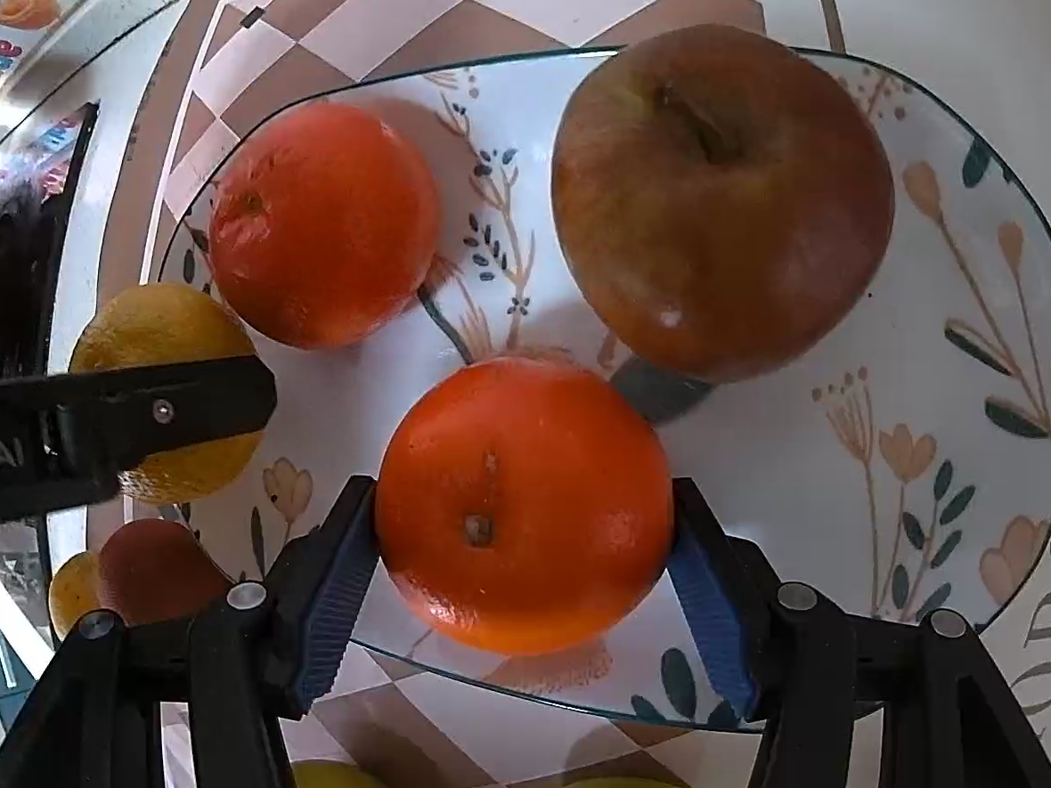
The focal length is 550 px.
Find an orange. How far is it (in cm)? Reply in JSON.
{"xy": [525, 490], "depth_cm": 9.1}
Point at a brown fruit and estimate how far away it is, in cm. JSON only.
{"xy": [723, 189], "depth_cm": 7.6}
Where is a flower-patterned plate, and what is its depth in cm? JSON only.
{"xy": [891, 466], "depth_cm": 10.8}
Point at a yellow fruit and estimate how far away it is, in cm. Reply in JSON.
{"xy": [154, 321], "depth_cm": 12.1}
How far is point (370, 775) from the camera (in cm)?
14.8
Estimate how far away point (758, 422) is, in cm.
12.2
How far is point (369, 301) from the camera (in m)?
0.125
